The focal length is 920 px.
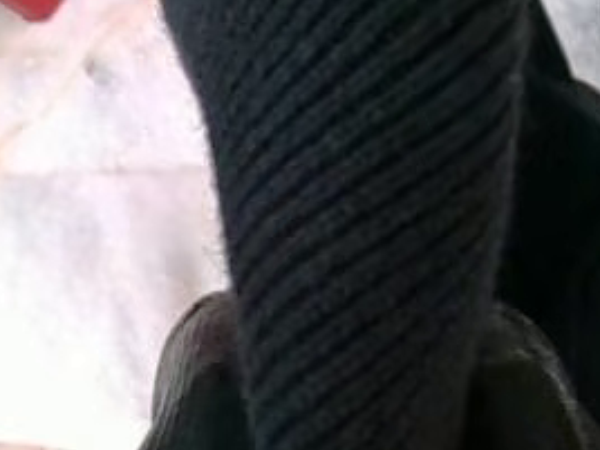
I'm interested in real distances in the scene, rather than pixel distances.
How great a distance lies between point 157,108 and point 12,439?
1.398 feet

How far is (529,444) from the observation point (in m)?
0.06

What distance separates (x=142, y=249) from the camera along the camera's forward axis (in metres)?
0.99

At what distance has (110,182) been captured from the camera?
3.303 feet

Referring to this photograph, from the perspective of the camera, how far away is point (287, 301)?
58 millimetres

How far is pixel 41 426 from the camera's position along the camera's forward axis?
3.405 feet

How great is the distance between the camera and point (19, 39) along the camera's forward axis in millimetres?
1065

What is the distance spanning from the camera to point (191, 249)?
3.161 ft

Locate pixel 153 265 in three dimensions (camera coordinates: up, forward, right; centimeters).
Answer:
(-4.4, 98.2, -15.8)

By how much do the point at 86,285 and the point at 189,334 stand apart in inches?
37.94

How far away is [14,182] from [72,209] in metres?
0.09

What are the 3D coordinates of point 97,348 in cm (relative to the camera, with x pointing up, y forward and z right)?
(-13.7, 100.8, -22.6)

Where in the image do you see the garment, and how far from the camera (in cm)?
(372, 296), 5.7 cm

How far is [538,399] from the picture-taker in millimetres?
68

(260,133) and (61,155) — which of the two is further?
(61,155)
